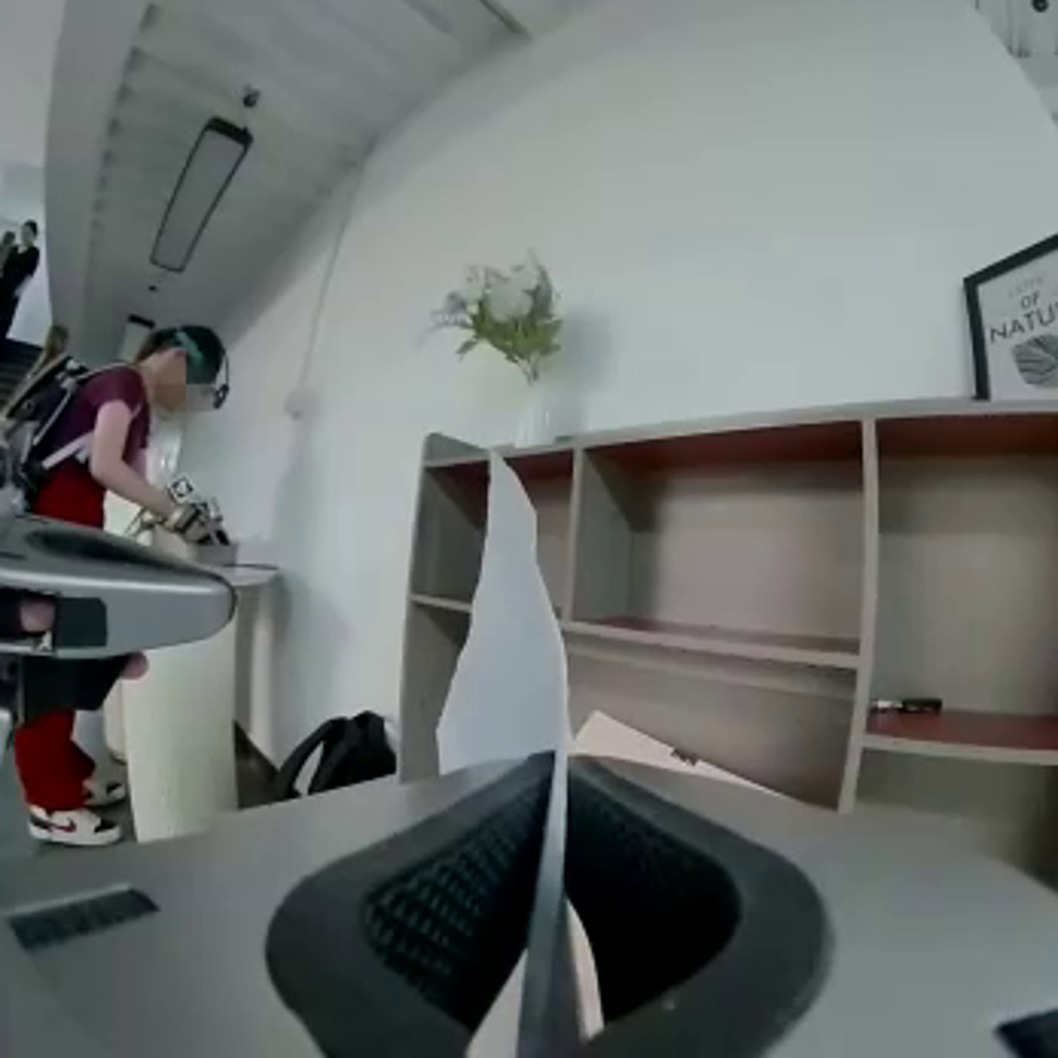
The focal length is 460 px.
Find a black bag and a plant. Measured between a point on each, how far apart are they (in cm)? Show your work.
Black bag: pixel (352, 745), depth ≈ 80.2 cm
Plant: pixel (507, 312), depth ≈ 66.1 cm
Difference across the image ≈ 82.3 cm
Depth difference = 80.2 - 66.1 = 14.1 cm
Distance = √(difference across the image² + depth difference²) = √(82.3² + 14.1²) = 83.5 cm
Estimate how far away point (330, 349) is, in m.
1.43
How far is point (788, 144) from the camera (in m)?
0.57
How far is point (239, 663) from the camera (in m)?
1.58
